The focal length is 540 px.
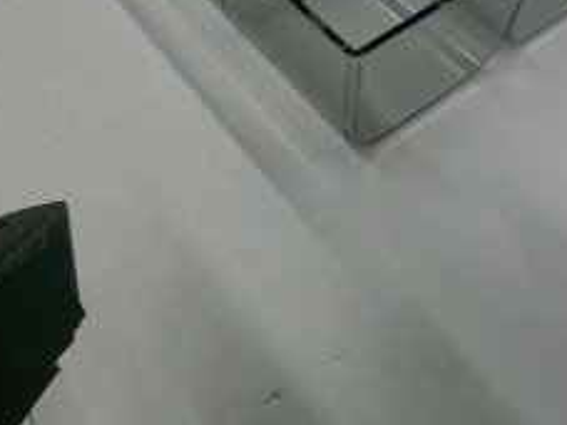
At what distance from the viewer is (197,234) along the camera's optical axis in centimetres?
14.8

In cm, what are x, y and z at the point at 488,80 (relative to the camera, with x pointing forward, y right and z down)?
(16.4, 6.3, -4.1)

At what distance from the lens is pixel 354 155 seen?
155 millimetres

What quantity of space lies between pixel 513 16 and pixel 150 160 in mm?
112

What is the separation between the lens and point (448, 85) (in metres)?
0.158

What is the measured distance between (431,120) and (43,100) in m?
0.122

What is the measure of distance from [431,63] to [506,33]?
0.035m

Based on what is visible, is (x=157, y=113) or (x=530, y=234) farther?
(x=157, y=113)

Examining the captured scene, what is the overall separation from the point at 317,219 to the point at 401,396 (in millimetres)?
49

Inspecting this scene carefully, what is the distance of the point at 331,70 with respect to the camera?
0.419 feet

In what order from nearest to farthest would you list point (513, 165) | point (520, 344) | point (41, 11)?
point (520, 344)
point (513, 165)
point (41, 11)

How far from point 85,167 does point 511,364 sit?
12.6 cm

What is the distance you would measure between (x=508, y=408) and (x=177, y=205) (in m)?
0.097

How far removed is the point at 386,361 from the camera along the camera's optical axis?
130mm

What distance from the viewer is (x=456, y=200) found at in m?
0.147

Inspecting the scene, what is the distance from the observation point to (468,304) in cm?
13.5

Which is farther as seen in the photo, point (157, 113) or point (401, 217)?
point (157, 113)

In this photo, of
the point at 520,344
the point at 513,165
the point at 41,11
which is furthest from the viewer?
the point at 41,11

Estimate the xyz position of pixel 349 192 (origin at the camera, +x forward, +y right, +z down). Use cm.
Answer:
(15.0, 1.8, -0.6)

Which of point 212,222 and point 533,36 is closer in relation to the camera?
point 212,222

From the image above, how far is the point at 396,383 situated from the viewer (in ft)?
0.419

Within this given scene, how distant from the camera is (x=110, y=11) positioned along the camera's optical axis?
0.188m

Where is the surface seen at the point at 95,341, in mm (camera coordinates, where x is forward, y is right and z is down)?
(137, -47, 32)
